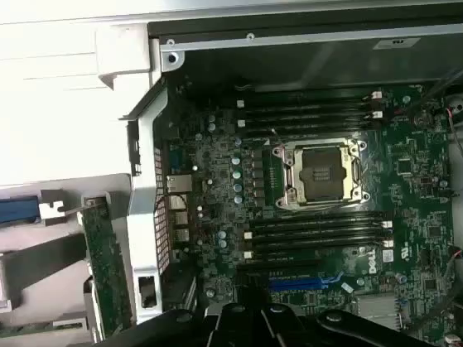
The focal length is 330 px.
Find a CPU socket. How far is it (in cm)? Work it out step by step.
Location: (322, 169)
Opposite edges: (283, 176), (360, 171)
Apparent size = √((360 − 283)² + (176 − 171)²) = 77 px
Real size ≈ 8.3 cm
Depth = focal length × real size ÷ apparent size = 330 × 8.3 ÷ 77 = 35.6 cm
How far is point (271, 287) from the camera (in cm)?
35.1
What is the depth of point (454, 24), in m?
0.205
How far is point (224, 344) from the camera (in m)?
0.085
